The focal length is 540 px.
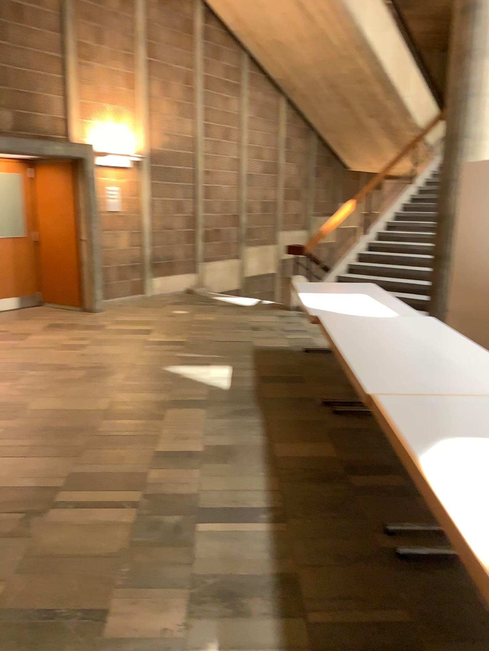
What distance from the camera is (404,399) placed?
7.49ft

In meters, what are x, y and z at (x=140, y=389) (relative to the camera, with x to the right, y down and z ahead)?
(-0.85, 0.59, 4.48)

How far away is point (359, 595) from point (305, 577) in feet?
0.75

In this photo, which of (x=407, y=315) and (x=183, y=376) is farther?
(x=183, y=376)

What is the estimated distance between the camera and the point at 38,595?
2146 mm

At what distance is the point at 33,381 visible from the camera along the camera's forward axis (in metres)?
4.61

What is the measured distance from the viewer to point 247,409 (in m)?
4.11

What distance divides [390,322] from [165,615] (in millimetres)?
2420

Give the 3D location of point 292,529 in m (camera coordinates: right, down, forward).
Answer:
(0.24, 1.02, 2.61)

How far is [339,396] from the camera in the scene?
4.37 meters

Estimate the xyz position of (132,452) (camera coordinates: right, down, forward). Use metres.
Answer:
(-0.69, 0.84, 3.37)

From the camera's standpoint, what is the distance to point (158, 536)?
2531 mm

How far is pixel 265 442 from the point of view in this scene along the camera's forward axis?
3.55 metres

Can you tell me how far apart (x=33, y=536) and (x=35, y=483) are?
1.65ft

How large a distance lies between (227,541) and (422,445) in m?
1.13

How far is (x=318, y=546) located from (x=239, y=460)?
36.1 inches

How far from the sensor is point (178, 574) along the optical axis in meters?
2.28

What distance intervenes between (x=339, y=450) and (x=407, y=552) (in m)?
1.04

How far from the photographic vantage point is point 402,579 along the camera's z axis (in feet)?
7.44
